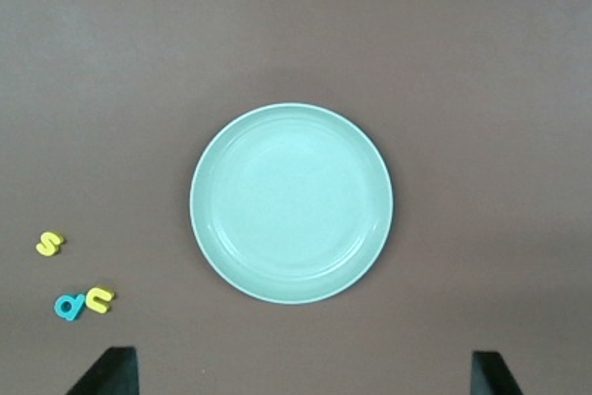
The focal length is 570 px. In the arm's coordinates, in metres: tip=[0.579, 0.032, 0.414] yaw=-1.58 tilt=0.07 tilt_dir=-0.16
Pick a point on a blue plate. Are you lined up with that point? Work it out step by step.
Blue plate: pixel (290, 187)
Going straight down, the gripper lands at: (328, 196)
Error right in the image ≈ -0.039 m
Error up in the image ≈ 0.010 m
Image right, in the arm's axes = (cos(yaw), sin(yaw)) = (cos(-1.58), sin(-1.58)) = (-0.009, -1.000)
Image up, in the arm's axes = (-sin(yaw), cos(yaw)) = (1.000, -0.009)
Move = error right × image right + error up × image up = -0.039 × (-0.009, -1.000) + 0.010 × (1.000, -0.009) = (0.010, 0.039) m
Target = tip + move = (0.579, 0.032) + (0.010, 0.039) = (0.589, 0.071) m
Distance to move = √(0.010² + 0.039²) = 0.040 m
Lined up (within 0.02 m)? 0.040 ≥ 0.02, so no
